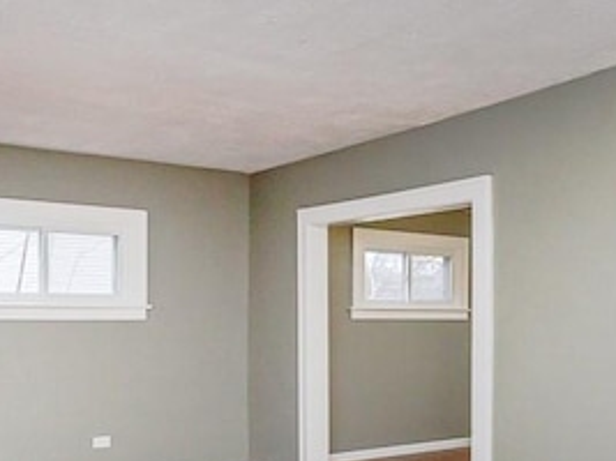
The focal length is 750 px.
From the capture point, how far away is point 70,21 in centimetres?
295

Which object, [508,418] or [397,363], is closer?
[508,418]

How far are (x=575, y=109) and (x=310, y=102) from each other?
1.31 m

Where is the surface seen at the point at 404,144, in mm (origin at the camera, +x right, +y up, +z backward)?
(585, 503, -4601)

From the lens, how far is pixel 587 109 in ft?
11.5

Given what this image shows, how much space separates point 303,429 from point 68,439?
5.51 ft

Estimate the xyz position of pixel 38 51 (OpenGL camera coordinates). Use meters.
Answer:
(-1.14, 0.74, -3.28)

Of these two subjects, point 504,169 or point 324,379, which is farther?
point 324,379

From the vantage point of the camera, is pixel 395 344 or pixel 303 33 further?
pixel 395 344

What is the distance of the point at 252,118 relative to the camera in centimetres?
435

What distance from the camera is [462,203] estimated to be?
4.11 m

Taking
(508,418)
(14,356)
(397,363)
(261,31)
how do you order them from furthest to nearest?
(397,363)
(14,356)
(508,418)
(261,31)

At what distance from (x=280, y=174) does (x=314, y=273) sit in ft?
2.89

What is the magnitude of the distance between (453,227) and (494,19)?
14.9ft

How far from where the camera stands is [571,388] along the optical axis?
341 cm

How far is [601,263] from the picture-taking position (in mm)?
3355

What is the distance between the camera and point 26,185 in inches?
205

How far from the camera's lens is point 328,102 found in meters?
4.00

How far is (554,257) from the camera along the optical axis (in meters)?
3.57

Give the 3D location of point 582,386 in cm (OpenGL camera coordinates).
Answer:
(126, -72, -336)

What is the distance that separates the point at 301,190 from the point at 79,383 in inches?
83.7

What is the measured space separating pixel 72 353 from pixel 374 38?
3.36 metres

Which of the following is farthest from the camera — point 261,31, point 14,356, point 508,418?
point 14,356
